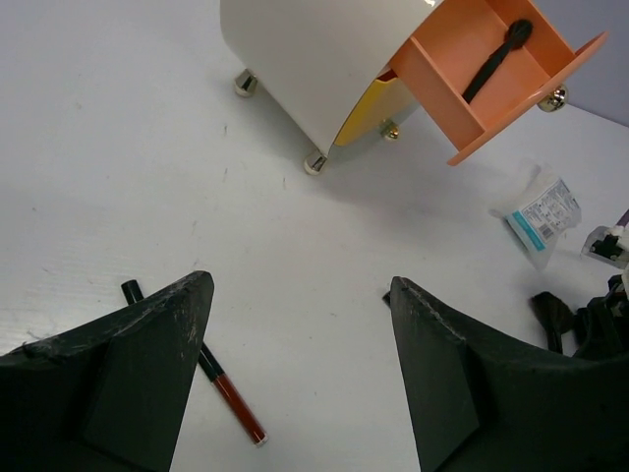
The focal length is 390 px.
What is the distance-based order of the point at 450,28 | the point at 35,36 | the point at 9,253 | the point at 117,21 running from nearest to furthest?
the point at 9,253 → the point at 450,28 → the point at 35,36 → the point at 117,21

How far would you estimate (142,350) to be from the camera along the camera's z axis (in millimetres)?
93

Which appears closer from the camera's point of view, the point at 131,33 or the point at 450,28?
the point at 450,28

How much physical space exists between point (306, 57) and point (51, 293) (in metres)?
0.276

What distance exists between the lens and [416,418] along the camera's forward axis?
0.371 feet

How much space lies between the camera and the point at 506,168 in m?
0.578

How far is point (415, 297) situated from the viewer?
0.118 m

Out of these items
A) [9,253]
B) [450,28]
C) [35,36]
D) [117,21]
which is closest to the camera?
[9,253]

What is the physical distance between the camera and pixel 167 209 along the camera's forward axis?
36.4cm

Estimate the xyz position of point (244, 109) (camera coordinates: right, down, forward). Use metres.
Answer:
(-0.080, -0.148, 0.439)

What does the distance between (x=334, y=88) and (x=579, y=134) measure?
616mm

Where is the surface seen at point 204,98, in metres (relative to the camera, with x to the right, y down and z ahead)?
(-0.121, -0.156, 0.426)

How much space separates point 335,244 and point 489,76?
21.2 centimetres

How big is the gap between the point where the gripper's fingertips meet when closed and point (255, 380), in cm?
22.0

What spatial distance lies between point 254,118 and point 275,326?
23.6cm

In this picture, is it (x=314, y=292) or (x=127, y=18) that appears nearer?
(x=314, y=292)

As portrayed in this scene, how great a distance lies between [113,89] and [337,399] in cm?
37.8

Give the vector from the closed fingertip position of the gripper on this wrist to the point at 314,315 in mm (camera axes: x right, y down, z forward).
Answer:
(6, 57, 229)

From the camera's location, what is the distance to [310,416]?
342mm

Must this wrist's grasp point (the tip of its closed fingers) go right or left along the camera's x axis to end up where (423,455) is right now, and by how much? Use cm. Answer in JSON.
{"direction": "right", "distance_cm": 3.6}

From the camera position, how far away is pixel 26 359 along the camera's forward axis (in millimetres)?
66

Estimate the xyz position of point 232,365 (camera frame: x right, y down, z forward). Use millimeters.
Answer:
(-71, 109, 334)

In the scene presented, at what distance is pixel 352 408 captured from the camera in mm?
358

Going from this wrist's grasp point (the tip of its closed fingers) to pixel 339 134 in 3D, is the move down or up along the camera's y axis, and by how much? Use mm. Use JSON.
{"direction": "up", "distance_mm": 108}

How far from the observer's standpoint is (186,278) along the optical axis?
5.39 inches

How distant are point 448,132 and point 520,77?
0.447ft

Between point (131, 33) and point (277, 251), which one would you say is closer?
point (277, 251)
